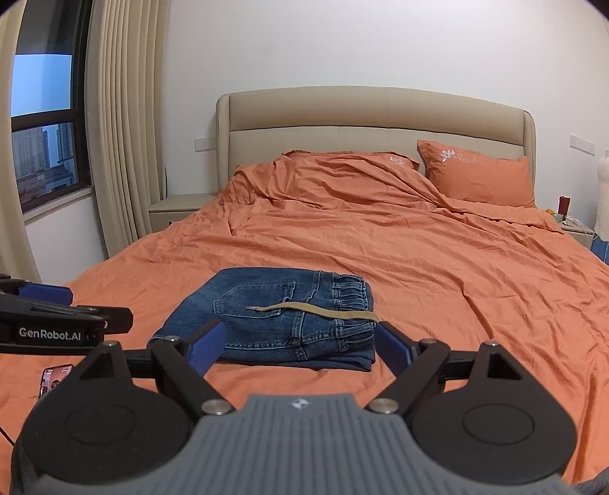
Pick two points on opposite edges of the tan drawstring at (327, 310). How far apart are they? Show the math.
True span ≈ 17.2 cm
Edge pixels: (268, 305), (377, 316)
Span in pixels = √((377 − 268)² + (316 − 305)²) = 110 px
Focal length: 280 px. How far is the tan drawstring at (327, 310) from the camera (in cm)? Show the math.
Depth = focal length × true span ÷ span in pixels = 280 × 17.2 ÷ 110 = 43.8 cm
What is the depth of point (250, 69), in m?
1.455
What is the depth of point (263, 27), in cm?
132.5
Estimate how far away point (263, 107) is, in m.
1.478
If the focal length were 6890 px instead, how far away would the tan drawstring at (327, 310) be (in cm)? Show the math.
Depth = focal length × true span ÷ span in pixels = 6890 × 17.2 ÷ 110 = 1077.3 cm
